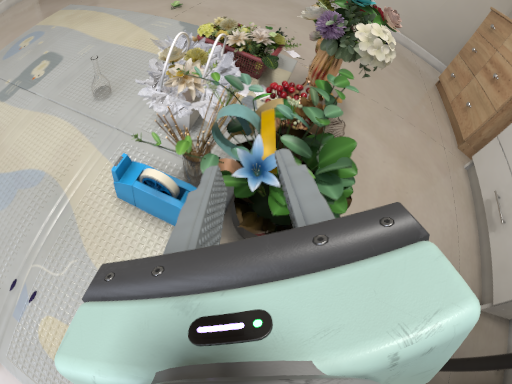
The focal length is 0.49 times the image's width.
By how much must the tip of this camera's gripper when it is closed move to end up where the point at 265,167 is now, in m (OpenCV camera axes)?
(0.018, -0.022, 0.184)

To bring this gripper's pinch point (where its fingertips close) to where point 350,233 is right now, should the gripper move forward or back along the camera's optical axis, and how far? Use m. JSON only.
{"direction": "back", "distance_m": 0.118}

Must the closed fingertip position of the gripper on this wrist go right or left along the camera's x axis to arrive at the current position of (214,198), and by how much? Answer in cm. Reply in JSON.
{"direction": "left", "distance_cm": 2.0}

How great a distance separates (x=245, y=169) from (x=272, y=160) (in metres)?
0.041

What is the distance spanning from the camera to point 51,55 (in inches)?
28.80

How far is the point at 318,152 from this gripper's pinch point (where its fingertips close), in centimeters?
27.4

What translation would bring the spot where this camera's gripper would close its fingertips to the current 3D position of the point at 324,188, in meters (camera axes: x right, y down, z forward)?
(0.111, 0.009, 0.197)

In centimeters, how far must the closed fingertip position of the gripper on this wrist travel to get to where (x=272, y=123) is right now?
20.3

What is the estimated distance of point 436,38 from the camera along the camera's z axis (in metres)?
1.585

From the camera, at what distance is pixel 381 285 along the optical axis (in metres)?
0.048

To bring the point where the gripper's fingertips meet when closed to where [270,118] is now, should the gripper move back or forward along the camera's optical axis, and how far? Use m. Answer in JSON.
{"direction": "forward", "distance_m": 0.187}

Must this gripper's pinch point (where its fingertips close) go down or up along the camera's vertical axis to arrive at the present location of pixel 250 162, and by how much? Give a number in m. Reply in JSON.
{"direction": "up", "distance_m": 0.029}

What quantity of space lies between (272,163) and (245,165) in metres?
0.039

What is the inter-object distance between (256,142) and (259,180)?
58 millimetres

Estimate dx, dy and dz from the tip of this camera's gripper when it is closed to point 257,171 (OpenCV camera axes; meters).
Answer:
(0.007, -0.018, 0.209)

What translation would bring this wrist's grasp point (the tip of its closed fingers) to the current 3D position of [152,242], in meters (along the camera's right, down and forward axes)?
(-0.230, 0.129, 0.345)

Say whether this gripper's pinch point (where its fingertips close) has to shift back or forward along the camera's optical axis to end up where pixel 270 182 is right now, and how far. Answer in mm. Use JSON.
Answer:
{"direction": "forward", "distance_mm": 158}

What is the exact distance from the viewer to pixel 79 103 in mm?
653

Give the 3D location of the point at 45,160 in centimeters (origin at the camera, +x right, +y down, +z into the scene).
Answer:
(-60.1, -9.0, 53.8)

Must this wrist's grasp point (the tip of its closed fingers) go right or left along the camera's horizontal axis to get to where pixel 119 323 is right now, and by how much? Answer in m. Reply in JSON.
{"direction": "left", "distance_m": 0.032}
